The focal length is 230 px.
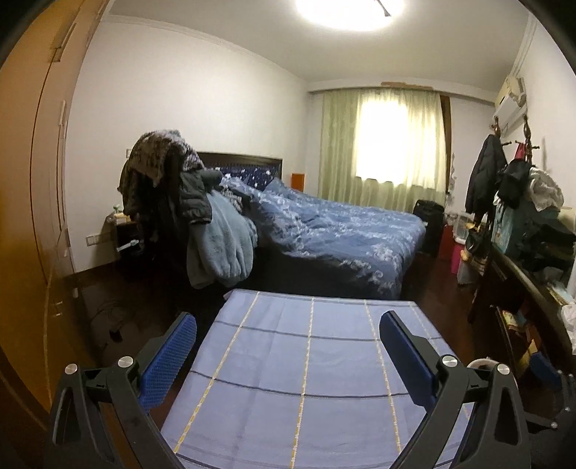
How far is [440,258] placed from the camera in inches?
100.45

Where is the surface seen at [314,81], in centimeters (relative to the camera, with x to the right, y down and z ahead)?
(47.4, -271.4, 330.2)

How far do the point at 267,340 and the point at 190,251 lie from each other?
48.6cm

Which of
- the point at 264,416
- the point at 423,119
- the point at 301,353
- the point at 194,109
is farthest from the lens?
the point at 423,119

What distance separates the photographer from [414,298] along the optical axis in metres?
1.636

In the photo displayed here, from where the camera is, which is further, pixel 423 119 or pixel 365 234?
pixel 423 119

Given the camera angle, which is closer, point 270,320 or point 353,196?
point 270,320

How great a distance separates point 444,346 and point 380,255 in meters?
0.478

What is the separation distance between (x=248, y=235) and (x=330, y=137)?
3.176 m

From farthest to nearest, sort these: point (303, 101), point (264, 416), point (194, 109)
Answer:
point (303, 101), point (194, 109), point (264, 416)

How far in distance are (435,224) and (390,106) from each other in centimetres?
188.9

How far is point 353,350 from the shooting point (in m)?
0.421

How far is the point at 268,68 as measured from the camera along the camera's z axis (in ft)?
8.747

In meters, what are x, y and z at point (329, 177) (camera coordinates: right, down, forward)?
(0.699, -0.958, 3.686)

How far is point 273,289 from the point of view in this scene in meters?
1.043

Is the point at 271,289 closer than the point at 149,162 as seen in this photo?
No

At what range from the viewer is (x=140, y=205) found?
2.730 feet

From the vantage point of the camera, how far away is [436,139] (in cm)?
253.6

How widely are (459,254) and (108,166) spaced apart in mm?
3723

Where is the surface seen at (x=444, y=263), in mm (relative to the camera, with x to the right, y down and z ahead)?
(2087, 349, 2463)

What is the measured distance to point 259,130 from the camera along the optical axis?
9.420 feet

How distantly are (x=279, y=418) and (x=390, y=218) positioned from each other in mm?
1780

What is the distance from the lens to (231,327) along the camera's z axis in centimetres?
47.5
